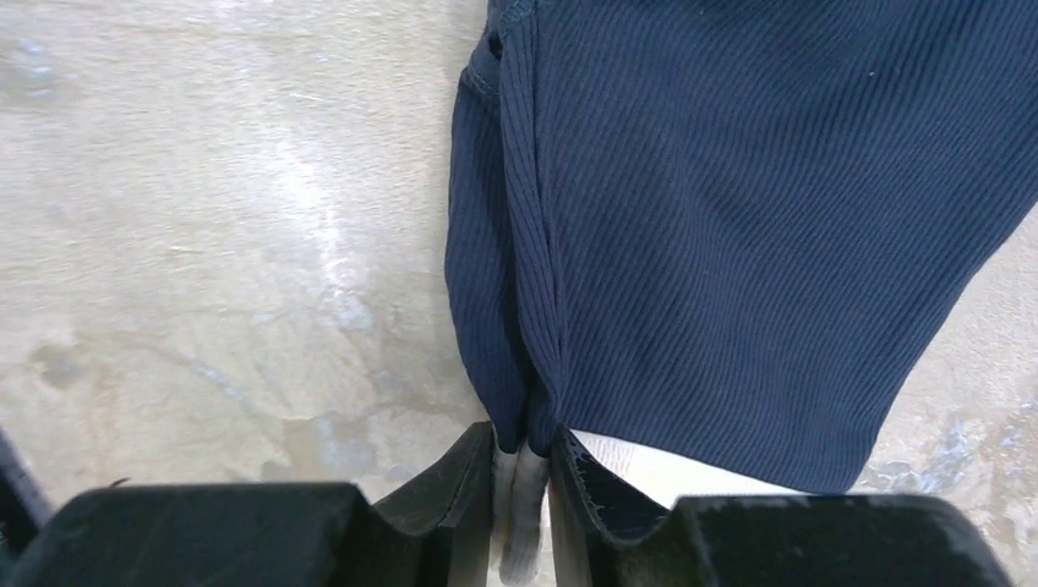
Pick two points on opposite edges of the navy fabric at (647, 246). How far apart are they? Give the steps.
Real size ≈ 15.3 cm
Endpoints: (447, 246), (998, 246)
Apparent size = 998 - 447 = 551 px
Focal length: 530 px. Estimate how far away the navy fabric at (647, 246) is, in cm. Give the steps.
Distance = focal length · real size / apparent size = 530 · 15.3 / 551 = 14.7 cm
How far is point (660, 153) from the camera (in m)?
0.129
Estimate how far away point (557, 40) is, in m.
0.119
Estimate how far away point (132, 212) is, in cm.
13.0
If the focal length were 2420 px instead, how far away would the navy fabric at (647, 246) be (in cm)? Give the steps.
Distance = focal length · real size / apparent size = 2420 · 15.3 / 551 = 67.2 cm
